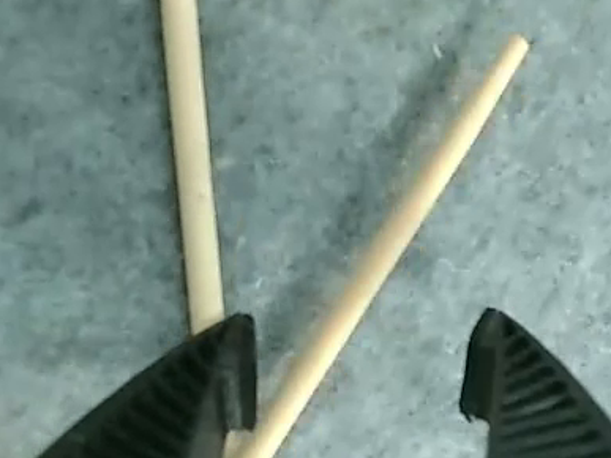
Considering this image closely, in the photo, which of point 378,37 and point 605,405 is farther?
point 605,405

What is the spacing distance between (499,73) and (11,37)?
0.086m

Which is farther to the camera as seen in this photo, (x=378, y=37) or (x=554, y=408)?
(x=378, y=37)

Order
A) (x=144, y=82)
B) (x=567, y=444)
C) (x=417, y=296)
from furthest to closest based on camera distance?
(x=417, y=296), (x=144, y=82), (x=567, y=444)

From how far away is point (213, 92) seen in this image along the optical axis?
12.0 cm

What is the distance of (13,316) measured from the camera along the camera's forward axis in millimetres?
117

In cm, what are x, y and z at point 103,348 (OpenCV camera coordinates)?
(-3.4, 2.0, 12.2)

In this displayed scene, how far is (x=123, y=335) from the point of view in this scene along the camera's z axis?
12.3cm

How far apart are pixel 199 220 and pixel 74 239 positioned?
21 millimetres

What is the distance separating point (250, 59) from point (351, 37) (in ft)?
0.063

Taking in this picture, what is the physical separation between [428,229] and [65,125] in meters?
0.069

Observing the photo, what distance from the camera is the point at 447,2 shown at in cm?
13.1

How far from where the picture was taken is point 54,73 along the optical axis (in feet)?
0.369

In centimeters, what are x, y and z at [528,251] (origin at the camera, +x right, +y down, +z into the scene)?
(4.6, 0.5, 14.6)

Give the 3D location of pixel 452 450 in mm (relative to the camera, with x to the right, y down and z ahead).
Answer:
(30, 45, 148)

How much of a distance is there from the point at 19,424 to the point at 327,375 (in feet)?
0.178

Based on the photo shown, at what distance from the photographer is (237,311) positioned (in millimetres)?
129

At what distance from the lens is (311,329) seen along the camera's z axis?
134mm

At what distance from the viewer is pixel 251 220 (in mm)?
126

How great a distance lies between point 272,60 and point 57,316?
0.056 m

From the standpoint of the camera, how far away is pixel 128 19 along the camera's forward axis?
0.114 meters

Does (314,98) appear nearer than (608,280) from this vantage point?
Yes

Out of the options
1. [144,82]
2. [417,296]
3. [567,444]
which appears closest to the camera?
[567,444]
